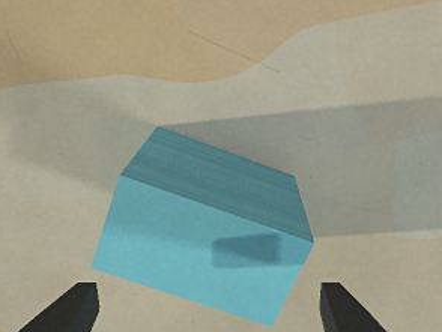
Looking through the camera, the block is about 122 millimeters away.
Along its own axes, the gripper should go toward the block by 1 millimeter left and 12 millimeters up.
